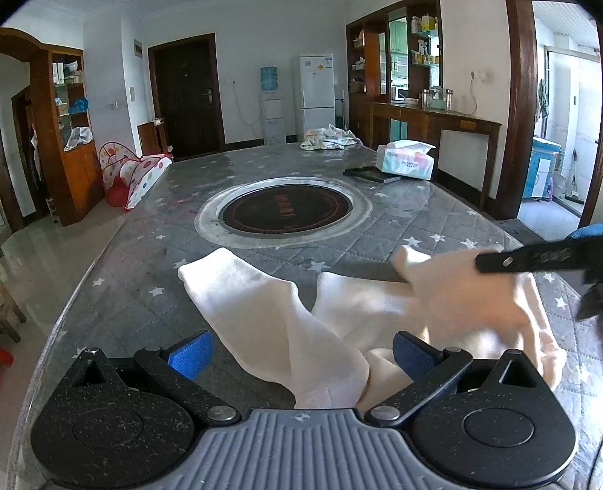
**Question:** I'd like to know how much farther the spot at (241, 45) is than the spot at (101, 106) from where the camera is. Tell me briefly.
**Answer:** 74 centimeters, approximately.

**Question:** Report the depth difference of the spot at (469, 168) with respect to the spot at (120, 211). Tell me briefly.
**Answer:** Roughly -42 centimeters.

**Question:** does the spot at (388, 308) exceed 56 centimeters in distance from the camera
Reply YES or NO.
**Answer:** NO.

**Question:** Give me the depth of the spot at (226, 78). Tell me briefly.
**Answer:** Roughly 344 centimeters from the viewpoint.

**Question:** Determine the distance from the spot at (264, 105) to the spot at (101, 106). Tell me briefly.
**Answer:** Best guess: 239 centimeters.

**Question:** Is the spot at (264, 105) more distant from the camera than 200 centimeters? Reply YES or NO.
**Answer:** YES.

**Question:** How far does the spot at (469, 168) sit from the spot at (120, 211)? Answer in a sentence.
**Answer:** It comes to 344 centimeters.

